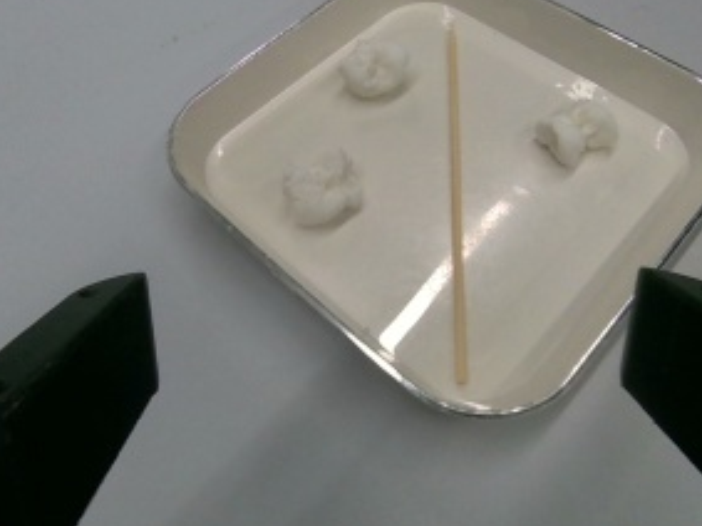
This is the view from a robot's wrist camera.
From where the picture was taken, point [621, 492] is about 14.3 centimeters away.
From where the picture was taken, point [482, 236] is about 17.8 centimeters away.
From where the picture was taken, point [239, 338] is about 16.5 centimeters away.
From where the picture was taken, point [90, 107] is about 21.1 centimeters away.
